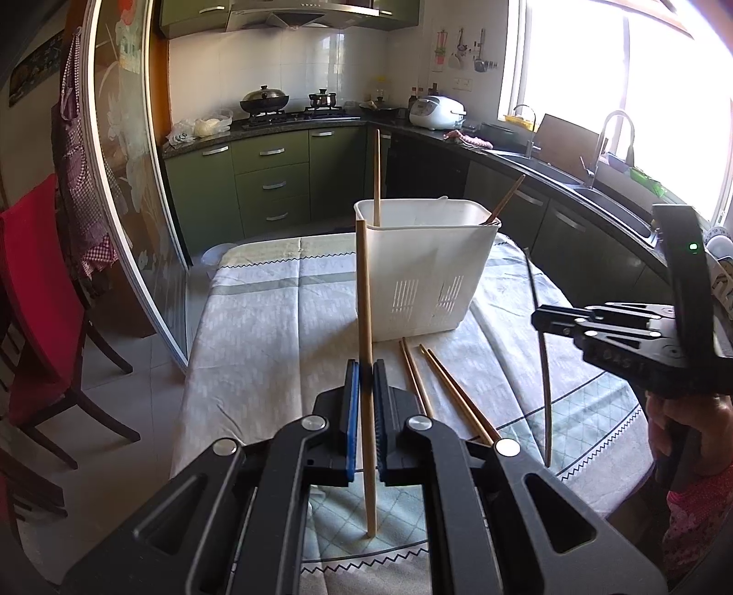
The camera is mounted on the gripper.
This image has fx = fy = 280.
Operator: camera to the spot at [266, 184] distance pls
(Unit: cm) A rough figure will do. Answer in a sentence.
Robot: The spot at [266, 184] appears at a camera distance of 154cm.
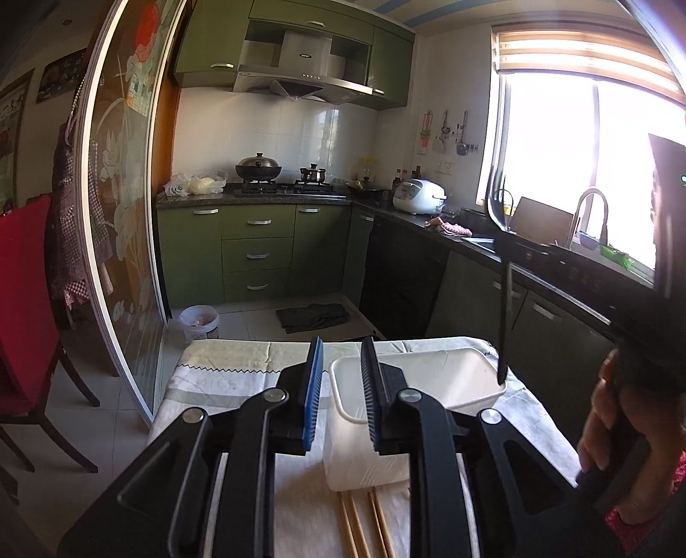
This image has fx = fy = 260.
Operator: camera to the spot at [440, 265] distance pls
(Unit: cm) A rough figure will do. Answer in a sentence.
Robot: The spot at [440, 265] appears at a camera distance of 111cm.
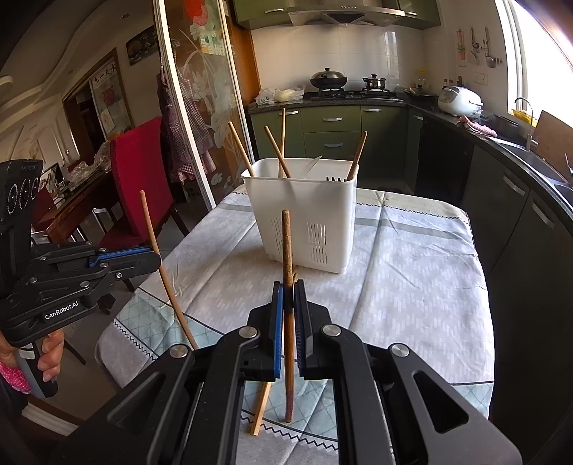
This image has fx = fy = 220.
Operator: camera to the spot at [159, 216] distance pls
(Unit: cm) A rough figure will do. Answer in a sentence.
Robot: The spot at [159, 216] appears at a camera distance of 115cm.
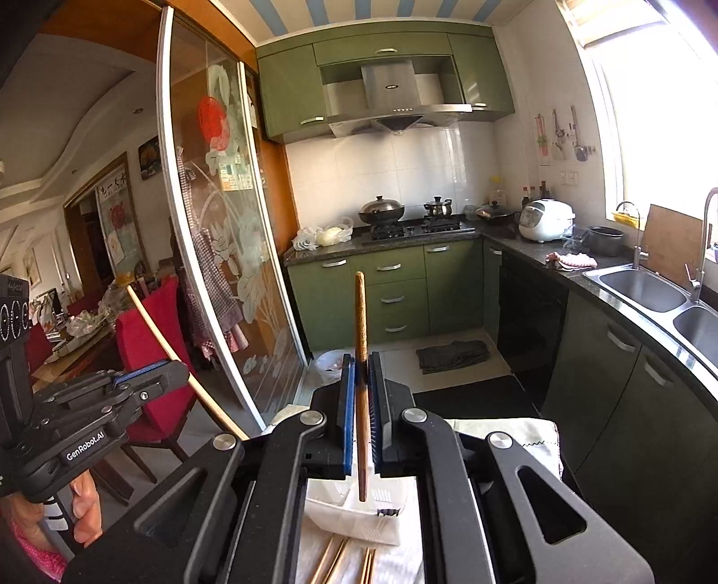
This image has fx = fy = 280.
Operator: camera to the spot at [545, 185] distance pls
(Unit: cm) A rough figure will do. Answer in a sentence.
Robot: The spot at [545, 185] appears at a camera distance of 137cm.
